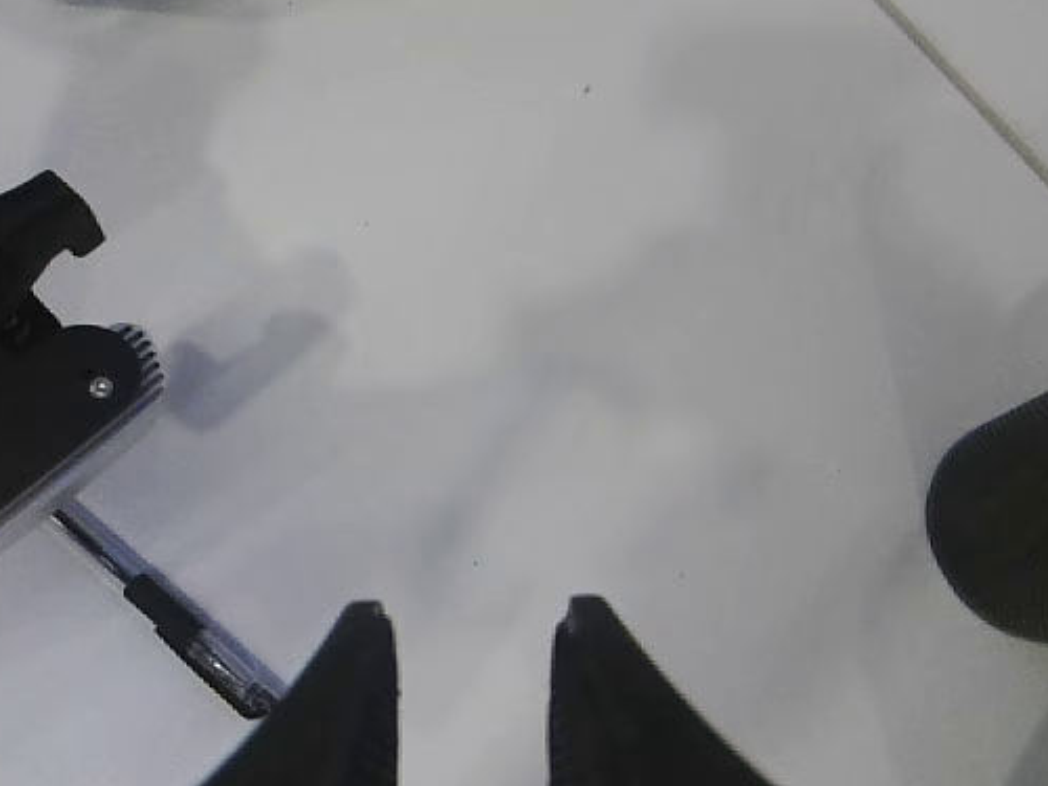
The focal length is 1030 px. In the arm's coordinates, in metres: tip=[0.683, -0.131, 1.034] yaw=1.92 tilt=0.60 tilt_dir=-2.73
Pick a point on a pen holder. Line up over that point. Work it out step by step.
Pen holder: at (1038, 495)
Going straight down, the gripper lands at: (481, 605)
Error right in the image ≈ 0.154 m
Error up in the image ≈ 0.030 m
Image right, in the arm's axes = (cos(yaw), sin(yaw)) = (cos(1.92), sin(1.92)) = (-0.342, 0.940)
Image up, in the arm's axes = (-sin(yaw), cos(yaw)) = (-0.940, -0.342)
Move = error right * image right + error up * image up = 0.154 * (-0.342, 0.940) + 0.030 * (-0.940, -0.342) = (-0.081, 0.135) m
Target = tip + move = (0.683, -0.131) + (-0.081, 0.135) = (0.602, 0.004) m
Length of the move = sqrt((-0.081)^2 + 0.135^2) = 0.157 m
Lined up to begin with (within 0.02 m)? 0.157 >= 0.02, so no
